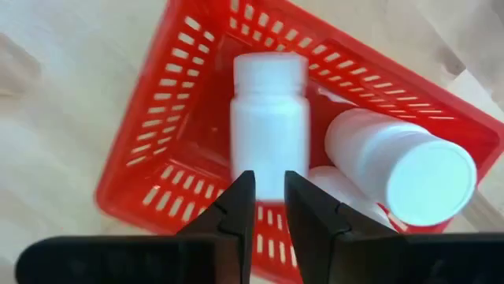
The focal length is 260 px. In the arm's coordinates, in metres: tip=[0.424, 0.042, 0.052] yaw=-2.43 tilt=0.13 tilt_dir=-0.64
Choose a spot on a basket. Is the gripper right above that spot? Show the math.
Basket: pixel (206, 118)
Going straight down, the gripper lands at: (272, 173)
Error right in the picture: about -0.038 m
Error up in the picture: about 0.020 m
Picture right, in the arm's axes = (cos(yaw), sin(yaw)) = (cos(-2.43), sin(-2.43)) = (-0.757, -0.653)
Picture up, in the arm's axes = (-sin(yaw), cos(yaw)) = (0.653, -0.757)
Move = error right * picture right + error up * picture up = -0.038 * (-0.757, -0.653) + 0.020 * (0.653, -0.757) = (0.042, 0.010) m
New position = tip + move = (0.424, 0.042) + (0.042, 0.010) = (0.466, 0.052) m
Distance to move = sqrt(0.042^2 + 0.010^2) = 0.043 m
Lined up (within 0.02 m)? 0.043 >= 0.02, so no
